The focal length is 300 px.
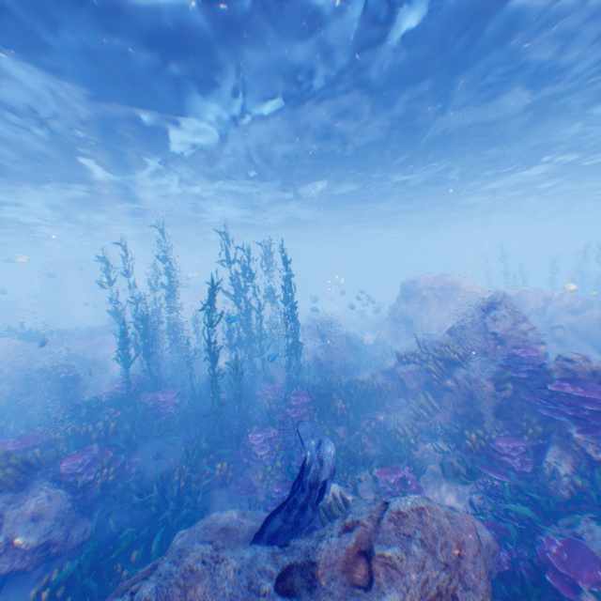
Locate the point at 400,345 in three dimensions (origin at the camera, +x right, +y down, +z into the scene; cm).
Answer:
(650, 290, 1952)

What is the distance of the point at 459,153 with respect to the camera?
18.1m

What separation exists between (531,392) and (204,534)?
8681mm

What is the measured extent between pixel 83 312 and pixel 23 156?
29113mm

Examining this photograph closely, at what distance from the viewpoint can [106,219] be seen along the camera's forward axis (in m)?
28.1

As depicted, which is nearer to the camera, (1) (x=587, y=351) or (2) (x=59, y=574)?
(2) (x=59, y=574)

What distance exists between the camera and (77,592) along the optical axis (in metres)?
5.83

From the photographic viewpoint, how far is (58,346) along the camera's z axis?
2147cm

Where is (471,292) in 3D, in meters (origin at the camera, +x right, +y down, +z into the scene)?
(10.59, -0.49, 18.56)

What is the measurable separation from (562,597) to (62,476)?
11103 millimetres

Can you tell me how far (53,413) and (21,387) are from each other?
22.1 ft

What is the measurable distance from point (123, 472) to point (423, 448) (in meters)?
9.08

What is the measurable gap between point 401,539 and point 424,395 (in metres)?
7.60

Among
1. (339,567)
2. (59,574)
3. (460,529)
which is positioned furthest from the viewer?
(59,574)

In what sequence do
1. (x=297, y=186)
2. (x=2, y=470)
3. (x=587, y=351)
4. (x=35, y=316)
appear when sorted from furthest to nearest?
(x=35, y=316), (x=297, y=186), (x=587, y=351), (x=2, y=470)

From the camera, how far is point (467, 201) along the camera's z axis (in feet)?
101

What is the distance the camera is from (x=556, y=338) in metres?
14.5

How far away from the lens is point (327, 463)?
565 centimetres

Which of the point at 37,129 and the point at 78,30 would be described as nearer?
the point at 78,30

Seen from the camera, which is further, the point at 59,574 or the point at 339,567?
the point at 59,574

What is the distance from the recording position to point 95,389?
17.0 m

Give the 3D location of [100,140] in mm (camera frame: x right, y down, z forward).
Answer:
(-9141, -7334, 13766)

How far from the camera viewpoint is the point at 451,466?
8227mm
